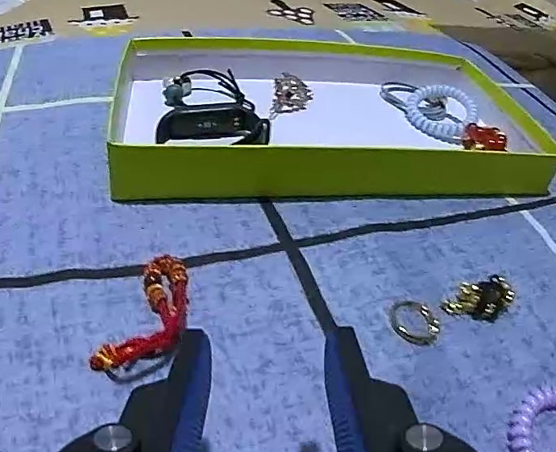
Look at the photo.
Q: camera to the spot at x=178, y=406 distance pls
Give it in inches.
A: 3.5 in
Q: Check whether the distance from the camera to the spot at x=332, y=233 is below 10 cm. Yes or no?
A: No
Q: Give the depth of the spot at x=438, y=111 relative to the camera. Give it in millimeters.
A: 356 mm
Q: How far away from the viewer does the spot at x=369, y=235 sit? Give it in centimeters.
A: 24.6 cm
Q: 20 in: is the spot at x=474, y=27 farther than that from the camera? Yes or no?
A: Yes
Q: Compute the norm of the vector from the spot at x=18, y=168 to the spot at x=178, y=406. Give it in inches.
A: 8.8 in
